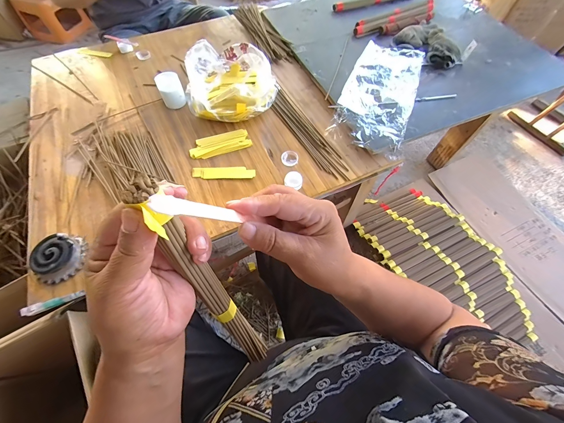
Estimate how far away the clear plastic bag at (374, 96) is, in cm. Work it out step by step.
Endpoints: (394, 47), (363, 148)
Physical size: about 27.0 cm
Size in pixels = sqrt((394 - 363)^2 + (148 - 47)^2) = 106 px
Focal length: about 250 px
Distance = focal length * physical size / size in pixels = 250 * 27.0 / 106 = 63.7 cm
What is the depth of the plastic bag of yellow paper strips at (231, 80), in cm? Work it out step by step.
Endpoints: (186, 90), (278, 90)
Physical size: about 23.4 cm
Size in pixels = 278 - 186 = 92 px
Distance = focal length * physical size / size in pixels = 250 * 23.4 / 92 = 63.6 cm
